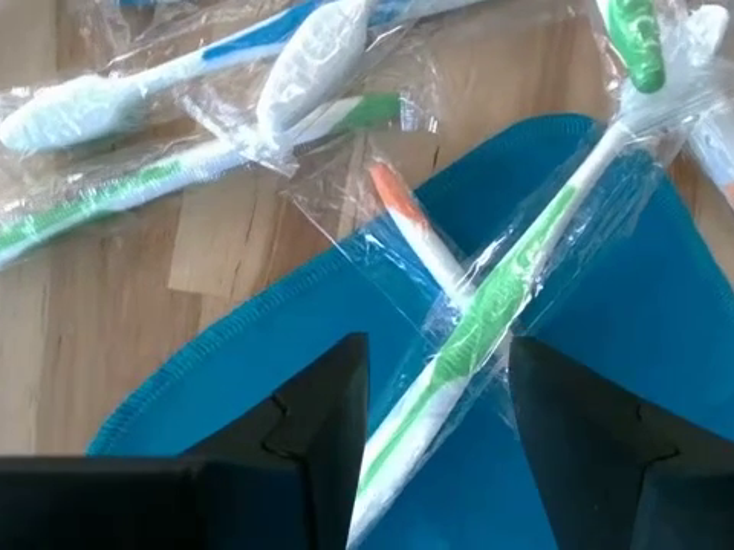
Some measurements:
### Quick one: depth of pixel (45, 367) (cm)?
13.9 cm

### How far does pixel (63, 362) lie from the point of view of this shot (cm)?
13.9 cm

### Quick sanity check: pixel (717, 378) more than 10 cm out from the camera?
yes

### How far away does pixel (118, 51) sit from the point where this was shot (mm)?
133 mm

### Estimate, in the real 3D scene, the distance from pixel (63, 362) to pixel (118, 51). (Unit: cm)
8.5 cm

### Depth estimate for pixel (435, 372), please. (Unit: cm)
12.5 cm

